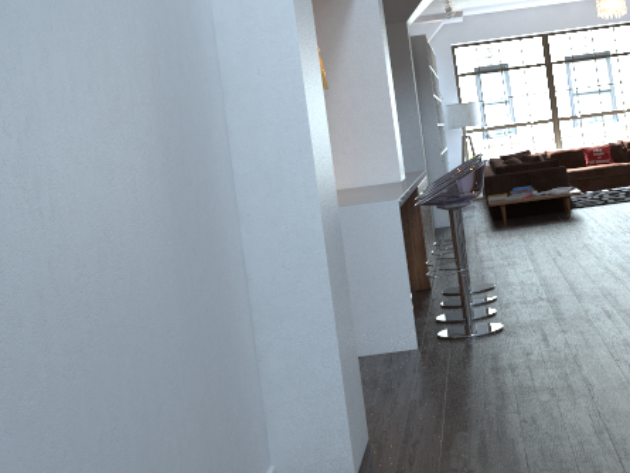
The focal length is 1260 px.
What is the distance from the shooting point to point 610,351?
6.31 m

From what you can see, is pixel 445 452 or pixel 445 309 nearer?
pixel 445 452

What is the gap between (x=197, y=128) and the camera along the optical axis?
13.7 feet

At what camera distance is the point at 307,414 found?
473cm

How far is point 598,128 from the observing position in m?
20.4

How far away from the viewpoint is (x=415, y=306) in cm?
899

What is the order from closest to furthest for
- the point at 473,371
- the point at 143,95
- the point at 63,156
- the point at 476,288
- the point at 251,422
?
the point at 63,156, the point at 143,95, the point at 251,422, the point at 473,371, the point at 476,288

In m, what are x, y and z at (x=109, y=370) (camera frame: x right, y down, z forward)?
(-0.46, 0.30, 2.97)

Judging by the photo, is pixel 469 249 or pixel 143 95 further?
pixel 469 249

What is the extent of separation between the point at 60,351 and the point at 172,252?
101 cm

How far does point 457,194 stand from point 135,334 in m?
4.31

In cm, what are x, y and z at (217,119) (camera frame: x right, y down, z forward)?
(-34, -42, 450)

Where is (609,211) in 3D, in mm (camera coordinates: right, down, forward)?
(3436, -275, 14462)

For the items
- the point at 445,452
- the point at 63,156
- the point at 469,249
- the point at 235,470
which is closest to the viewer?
the point at 63,156

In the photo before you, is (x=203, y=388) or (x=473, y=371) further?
(x=473, y=371)

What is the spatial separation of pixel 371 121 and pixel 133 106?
645 cm

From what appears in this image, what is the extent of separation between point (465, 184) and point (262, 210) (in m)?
2.81

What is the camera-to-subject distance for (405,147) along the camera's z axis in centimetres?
1496

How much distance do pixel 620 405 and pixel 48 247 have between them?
3172 millimetres

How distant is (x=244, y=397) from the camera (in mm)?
4418

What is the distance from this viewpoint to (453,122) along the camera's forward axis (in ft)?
65.1

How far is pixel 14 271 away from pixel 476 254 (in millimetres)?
9670

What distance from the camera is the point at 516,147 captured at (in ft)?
67.5
